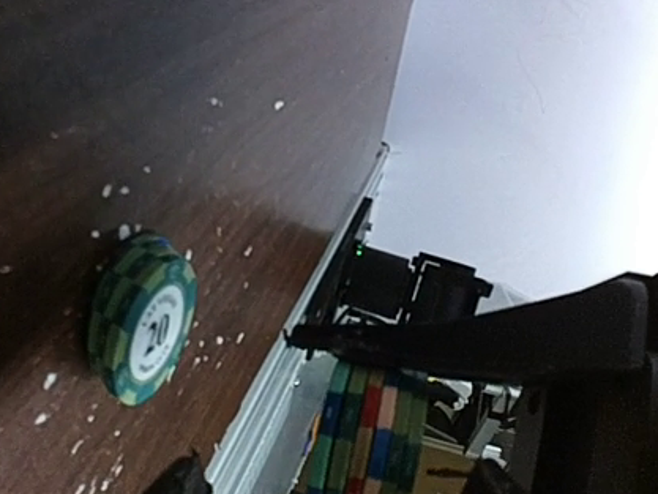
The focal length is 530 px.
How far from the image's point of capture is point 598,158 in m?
0.589

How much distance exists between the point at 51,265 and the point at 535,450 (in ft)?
0.411

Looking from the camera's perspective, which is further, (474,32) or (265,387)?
(474,32)

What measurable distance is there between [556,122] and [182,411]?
1.782ft

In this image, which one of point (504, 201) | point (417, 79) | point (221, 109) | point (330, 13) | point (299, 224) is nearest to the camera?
point (221, 109)

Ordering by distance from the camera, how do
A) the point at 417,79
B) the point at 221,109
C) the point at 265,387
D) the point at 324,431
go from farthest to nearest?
the point at 417,79
the point at 265,387
the point at 221,109
the point at 324,431

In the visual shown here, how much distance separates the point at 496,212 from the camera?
2.201 ft

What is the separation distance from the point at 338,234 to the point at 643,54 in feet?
1.326

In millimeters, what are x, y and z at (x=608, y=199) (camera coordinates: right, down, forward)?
(358, -56, 615)

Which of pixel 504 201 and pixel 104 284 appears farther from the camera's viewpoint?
pixel 504 201

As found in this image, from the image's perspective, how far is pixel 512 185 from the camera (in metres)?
0.643

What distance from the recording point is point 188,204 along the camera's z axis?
0.510 feet

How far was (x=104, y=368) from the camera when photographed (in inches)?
4.37

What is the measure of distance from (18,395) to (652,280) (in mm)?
149

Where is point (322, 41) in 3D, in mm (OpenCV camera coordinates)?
(-3, -98, 240)

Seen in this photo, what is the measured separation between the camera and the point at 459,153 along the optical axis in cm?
63.6

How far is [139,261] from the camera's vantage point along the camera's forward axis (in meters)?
0.119

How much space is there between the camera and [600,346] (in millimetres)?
98

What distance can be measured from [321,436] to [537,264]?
2.186ft

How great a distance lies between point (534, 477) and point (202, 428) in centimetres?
16.5

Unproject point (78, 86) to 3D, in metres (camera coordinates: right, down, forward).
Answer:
(-0.047, -0.030, 0.089)

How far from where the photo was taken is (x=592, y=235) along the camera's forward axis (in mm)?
650

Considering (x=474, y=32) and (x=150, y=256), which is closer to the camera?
(x=150, y=256)
